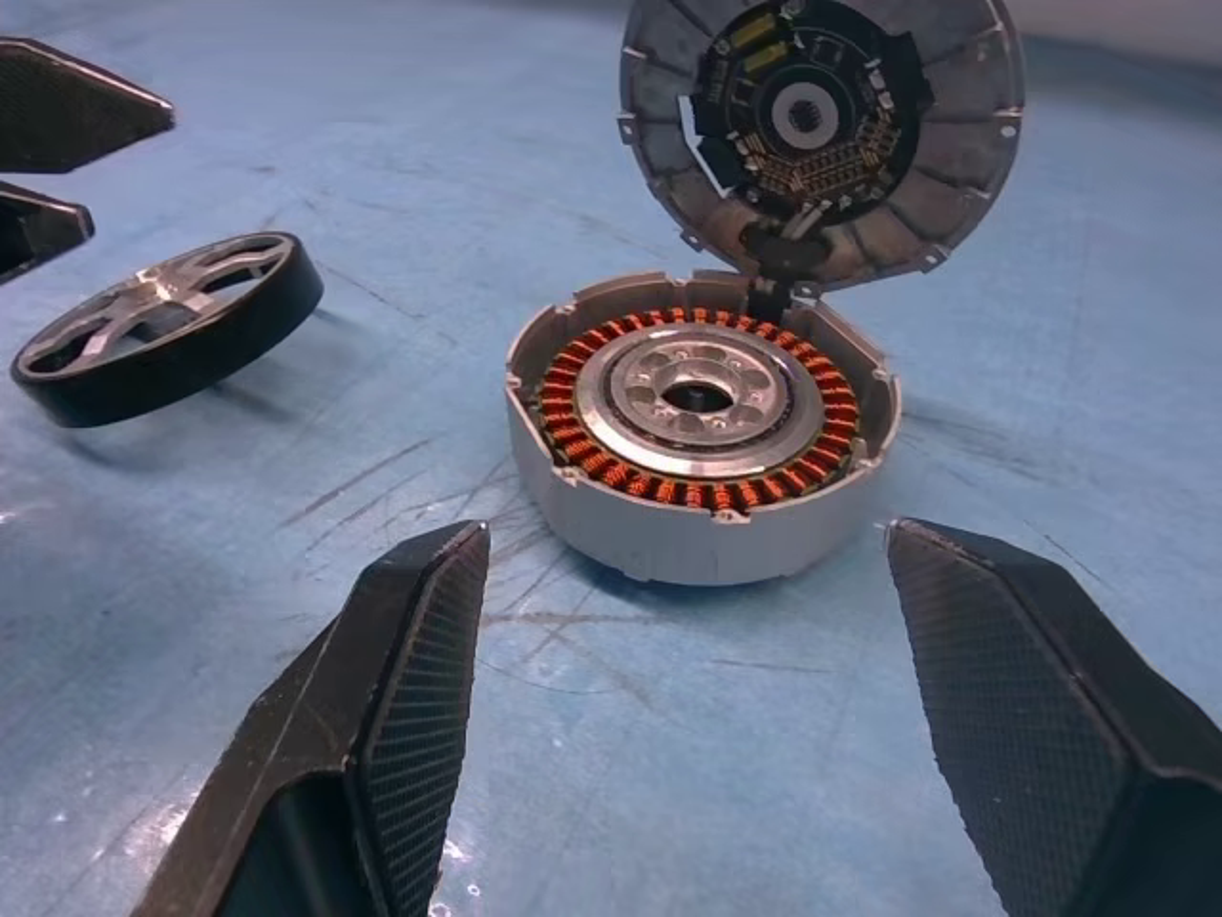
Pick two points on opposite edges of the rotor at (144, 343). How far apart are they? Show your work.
Physical size ≈ 7.8 cm
Endpoints: (35, 398), (310, 261)
Size in the image = √((310 − 35)² + (398 − 261)²) = 307 px
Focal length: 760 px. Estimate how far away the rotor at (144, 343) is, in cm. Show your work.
Depth = focal length × physical size / size in the image = 760 × 7.8 / 307 = 19.3 cm
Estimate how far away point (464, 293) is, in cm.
26.9
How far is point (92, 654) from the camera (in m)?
0.164
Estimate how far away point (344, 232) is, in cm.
30.0
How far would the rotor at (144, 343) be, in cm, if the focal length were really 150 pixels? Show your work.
Depth = focal length × physical size / size in the image = 150 × 7.8 / 307 = 3.8 cm
